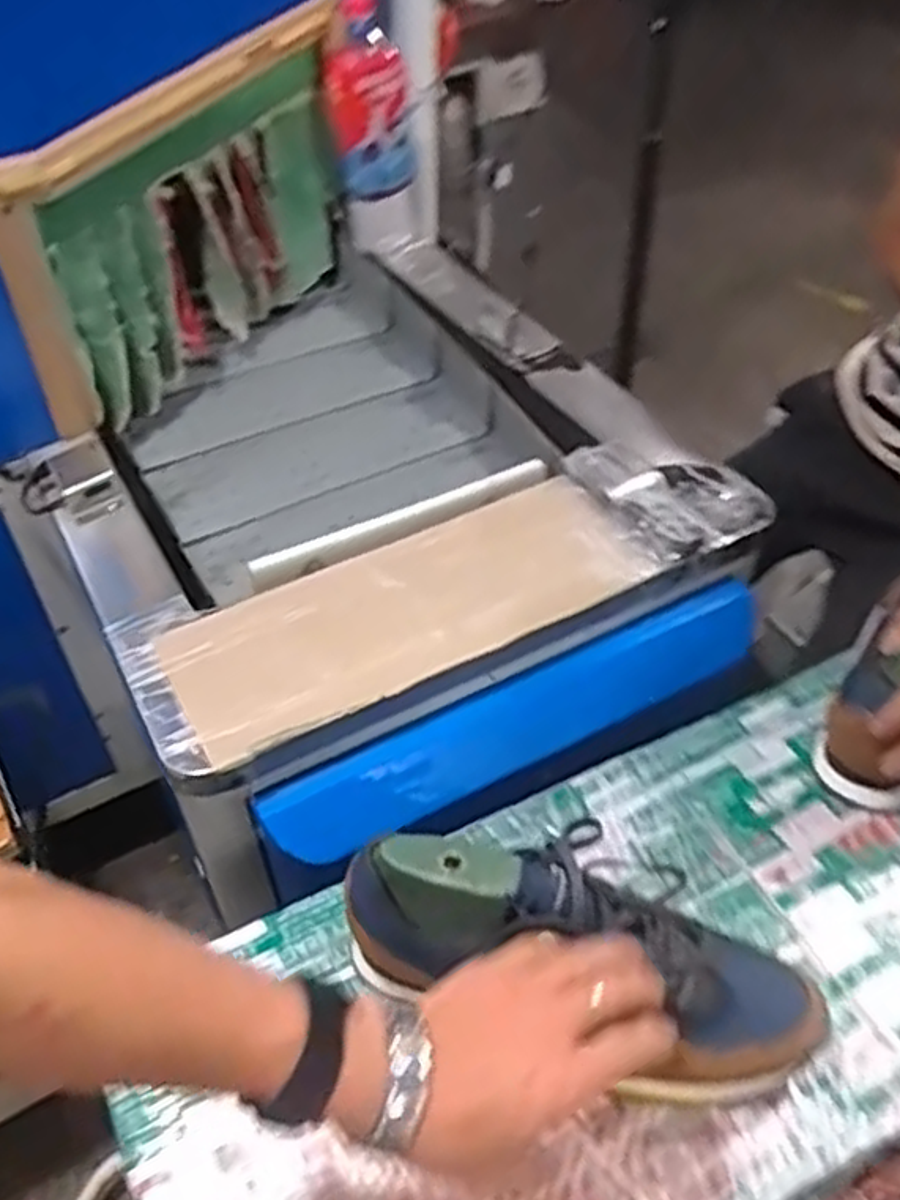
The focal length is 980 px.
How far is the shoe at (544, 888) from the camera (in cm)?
63.1
